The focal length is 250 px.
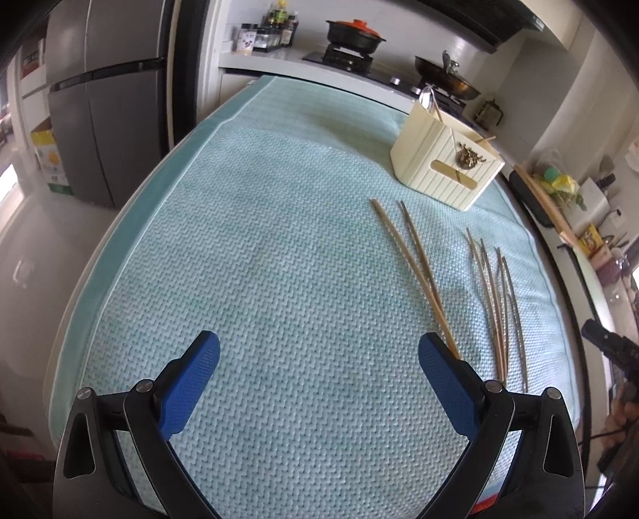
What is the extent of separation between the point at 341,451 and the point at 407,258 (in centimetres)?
20.9

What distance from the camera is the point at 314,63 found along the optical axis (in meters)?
0.60

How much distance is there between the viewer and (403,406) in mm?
174

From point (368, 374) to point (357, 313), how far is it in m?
0.06

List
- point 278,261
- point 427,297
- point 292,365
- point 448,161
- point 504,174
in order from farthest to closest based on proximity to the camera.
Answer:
1. point 504,174
2. point 448,161
3. point 427,297
4. point 278,261
5. point 292,365

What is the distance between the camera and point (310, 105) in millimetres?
481

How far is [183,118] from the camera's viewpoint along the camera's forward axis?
2.076 ft

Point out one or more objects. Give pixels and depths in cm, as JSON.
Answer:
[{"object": "pale blue woven mat", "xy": [248, 255], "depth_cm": 22.1}]

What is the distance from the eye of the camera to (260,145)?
32.7 centimetres

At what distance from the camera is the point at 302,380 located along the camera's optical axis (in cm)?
17.0

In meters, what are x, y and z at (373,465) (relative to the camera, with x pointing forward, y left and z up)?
(0.139, -0.043, -0.155)

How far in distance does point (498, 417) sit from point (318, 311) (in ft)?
0.56

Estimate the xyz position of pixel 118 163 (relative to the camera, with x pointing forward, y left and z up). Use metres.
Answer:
(0.754, 0.878, 0.448)

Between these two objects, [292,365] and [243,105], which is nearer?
[292,365]

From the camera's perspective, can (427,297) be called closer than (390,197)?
Yes

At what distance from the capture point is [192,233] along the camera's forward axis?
0.22m

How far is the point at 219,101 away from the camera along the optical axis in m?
0.65

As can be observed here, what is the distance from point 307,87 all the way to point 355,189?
1.535ft
